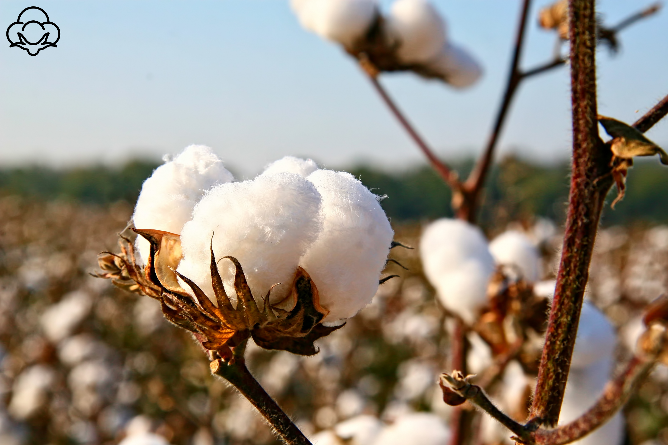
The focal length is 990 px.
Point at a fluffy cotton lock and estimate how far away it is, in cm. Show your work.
Location: (347, 243)
Edges: (347, 173), (347, 317)
Span in pixels = 317 − 173 = 144 px
Real span ≈ 4.0 cm
Depth = focal length × real span ÷ span in pixels = 990 × 4.0 ÷ 144 = 27.5 cm
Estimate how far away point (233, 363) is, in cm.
27.2
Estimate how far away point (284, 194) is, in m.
0.266
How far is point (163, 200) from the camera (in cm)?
28.5
